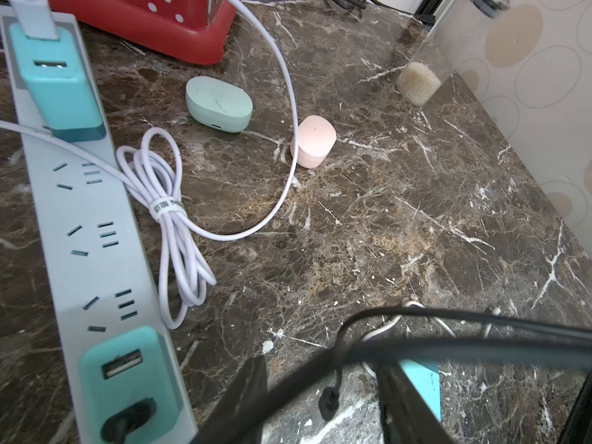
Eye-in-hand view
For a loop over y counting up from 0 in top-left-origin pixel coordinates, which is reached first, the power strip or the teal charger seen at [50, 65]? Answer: the teal charger
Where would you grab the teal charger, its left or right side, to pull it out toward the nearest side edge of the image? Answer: left
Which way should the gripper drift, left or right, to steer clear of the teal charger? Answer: right
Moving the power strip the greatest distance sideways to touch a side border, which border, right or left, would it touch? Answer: right
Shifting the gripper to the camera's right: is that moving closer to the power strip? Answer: no
